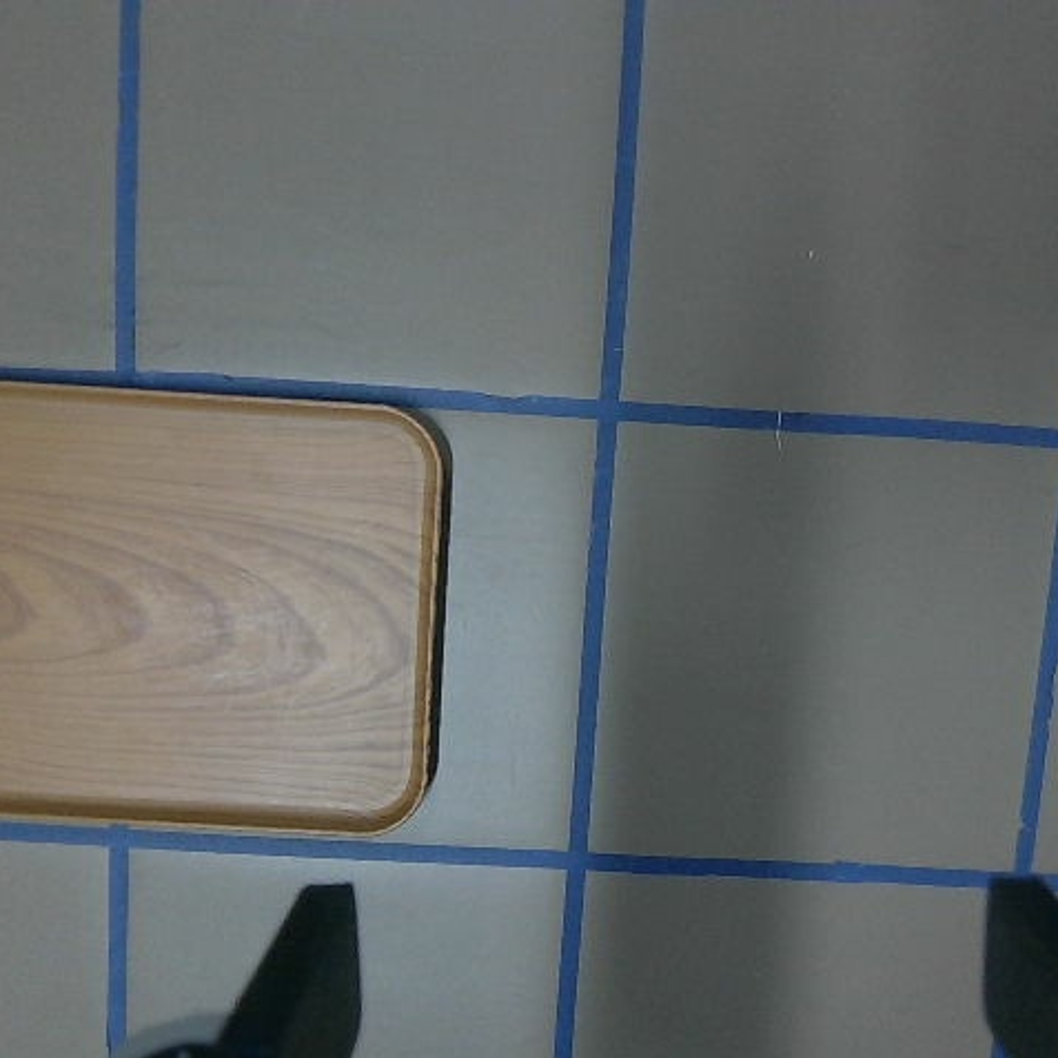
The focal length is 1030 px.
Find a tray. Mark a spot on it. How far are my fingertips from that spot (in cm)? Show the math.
Where the fingertips would meet: pixel (664, 904), depth ≈ 16.0 cm
Tray: pixel (151, 604), depth ≈ 52.3 cm
Ahead = object depth - fingertip depth = 52.3 - 16.0 = 36.3 cm
Right of the fingertips ≈ -23.5 cm
Down from the fingertips ≈ -2.1 cm
Straight-line distance = √(ahead² + right² + down²) = √(36.3² + (-23.5)² + (-2.1)²) = 43.3 cm
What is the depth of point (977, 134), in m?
0.509
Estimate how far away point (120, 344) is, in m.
0.510
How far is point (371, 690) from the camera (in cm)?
53.1
